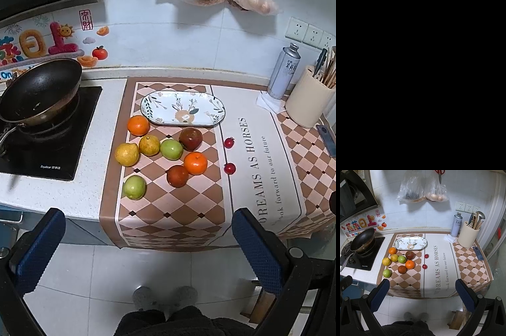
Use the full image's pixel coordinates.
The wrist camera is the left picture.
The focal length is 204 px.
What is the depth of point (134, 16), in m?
0.582
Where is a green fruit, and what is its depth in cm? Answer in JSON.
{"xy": [134, 187], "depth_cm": 47.2}
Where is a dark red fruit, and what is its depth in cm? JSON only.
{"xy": [190, 138], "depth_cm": 54.6}
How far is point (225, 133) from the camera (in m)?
0.612
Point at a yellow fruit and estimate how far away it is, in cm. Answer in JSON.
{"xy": [127, 154], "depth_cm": 51.7}
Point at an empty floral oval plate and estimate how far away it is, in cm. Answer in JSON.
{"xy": [182, 109], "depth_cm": 66.7}
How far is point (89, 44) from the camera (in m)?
0.678
